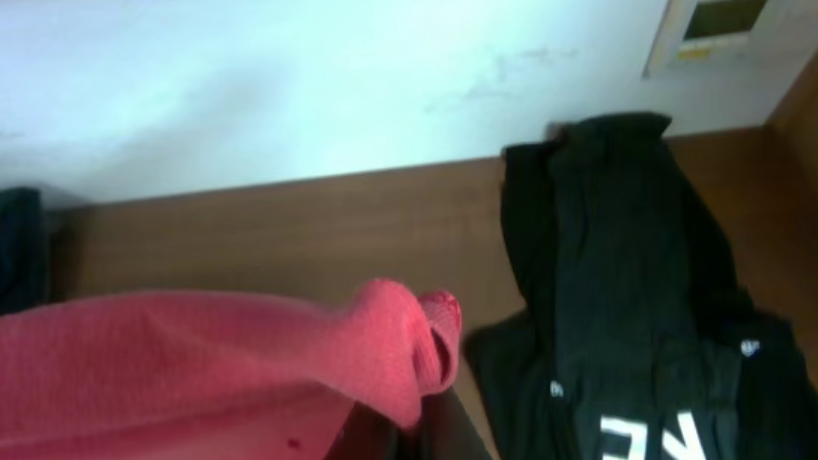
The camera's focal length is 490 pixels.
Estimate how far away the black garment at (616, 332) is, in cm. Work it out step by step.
Actual span ≈ 32.4 cm
Edge pixels: (476, 381), (736, 291)
Apparent span = √((736 - 476)² + (381 - 291)²) = 275 px
Depth = focal length · actual span / apparent span = 490 · 32.4 / 275 = 57.7 cm
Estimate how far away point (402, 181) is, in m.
0.76
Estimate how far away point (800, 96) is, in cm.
66.0
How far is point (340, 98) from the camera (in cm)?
64.2
